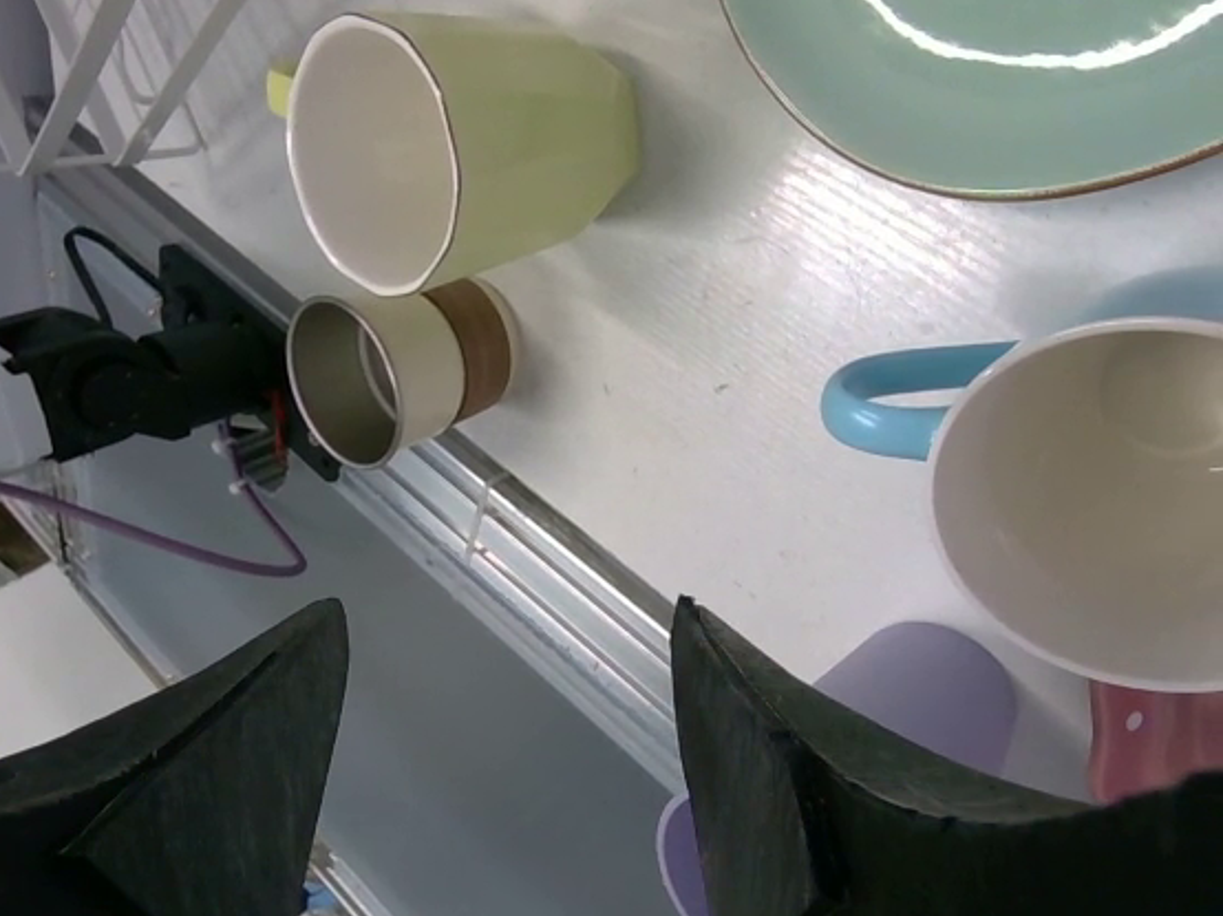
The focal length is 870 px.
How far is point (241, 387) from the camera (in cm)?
53.3
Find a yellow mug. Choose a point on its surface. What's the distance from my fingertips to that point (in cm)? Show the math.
Where the fingertips would meet: pixel (503, 619), depth ≈ 14.9 cm
Yellow mug: pixel (458, 142), depth ≈ 24.7 cm
Ahead = object depth - fingertip depth = 24.7 - 14.9 = 9.8 cm
Right of the fingertips ≈ -1.7 cm
Down from the fingertips ≈ -12.3 cm
Total distance = sqrt(ahead^2 + right^2 + down^2) = sqrt(9.8^2 + (-1.7)^2 + (-12.3)^2) = 15.8 cm
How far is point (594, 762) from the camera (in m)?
0.496
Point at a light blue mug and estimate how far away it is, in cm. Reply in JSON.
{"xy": [1076, 451], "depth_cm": 24.3}
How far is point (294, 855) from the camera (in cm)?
11.6
